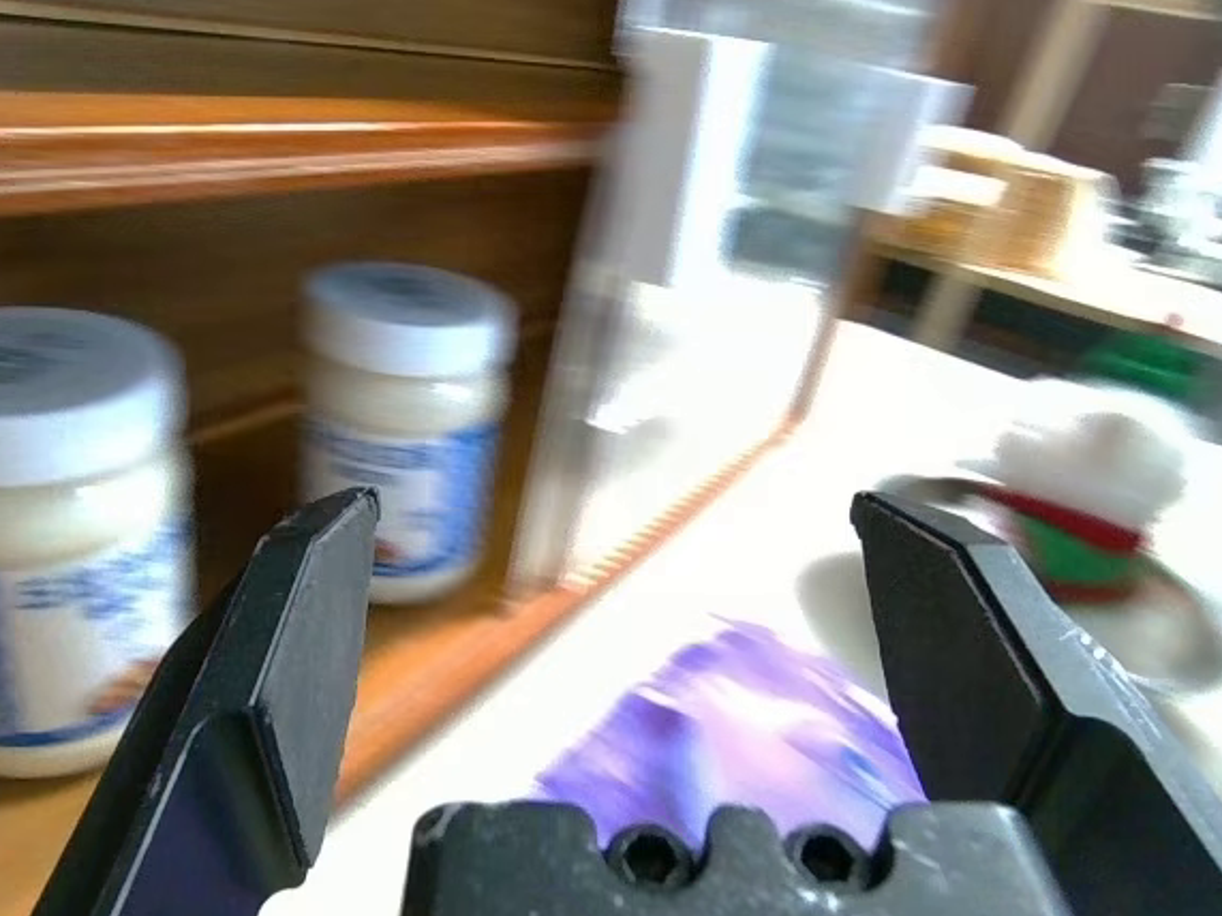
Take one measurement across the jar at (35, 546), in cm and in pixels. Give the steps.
True size ~ 10.9 cm
Opposite edges: (35, 309), (35, 775)
Size in pixels = 775 - 309 = 466 px
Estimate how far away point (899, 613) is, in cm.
10.0
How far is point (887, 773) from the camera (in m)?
0.240
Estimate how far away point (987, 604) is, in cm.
8.1
